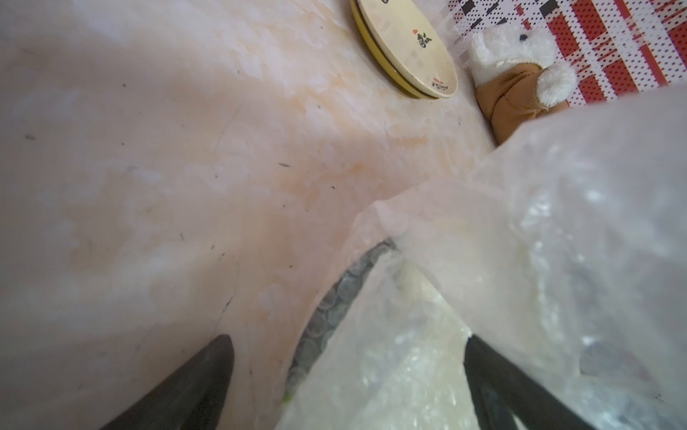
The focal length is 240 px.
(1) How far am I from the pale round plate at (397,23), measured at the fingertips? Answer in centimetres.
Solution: 29.3 centimetres
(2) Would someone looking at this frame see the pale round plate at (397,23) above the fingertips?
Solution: yes
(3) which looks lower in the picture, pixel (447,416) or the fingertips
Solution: pixel (447,416)
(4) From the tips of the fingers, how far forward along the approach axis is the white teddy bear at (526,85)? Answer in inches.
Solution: 12.3 inches
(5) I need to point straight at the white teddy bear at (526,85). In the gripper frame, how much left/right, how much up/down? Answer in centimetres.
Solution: right 25.2 centimetres; up 8.4 centimetres
